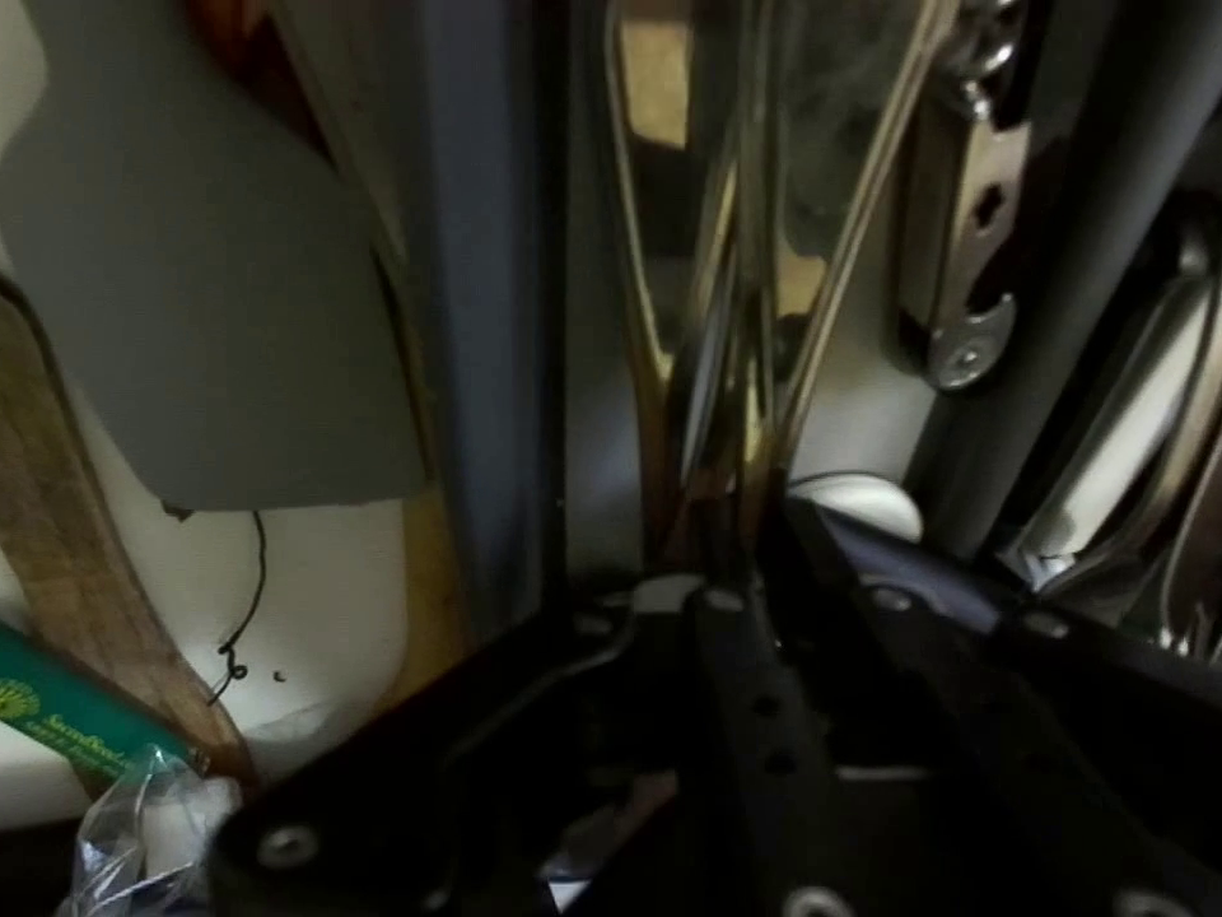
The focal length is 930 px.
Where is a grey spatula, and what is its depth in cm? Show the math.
Pixel: (204, 280)
Opposite edges: (31, 299), (361, 207)
Size in the image = √((361 - 31)² + (299 - 207)²) = 343 px
Real size ≈ 5.6 cm
Distance from the camera = focal length × real size / size in the image = 930 × 5.6 / 343 = 15.2 cm
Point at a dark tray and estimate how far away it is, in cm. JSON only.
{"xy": [484, 320], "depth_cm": 12.5}
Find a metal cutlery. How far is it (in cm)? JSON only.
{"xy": [751, 320], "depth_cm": 15.1}
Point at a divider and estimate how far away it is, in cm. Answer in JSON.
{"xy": [1099, 256], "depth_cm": 16.6}
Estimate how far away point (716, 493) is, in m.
0.17
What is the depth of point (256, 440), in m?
0.17
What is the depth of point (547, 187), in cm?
14.9
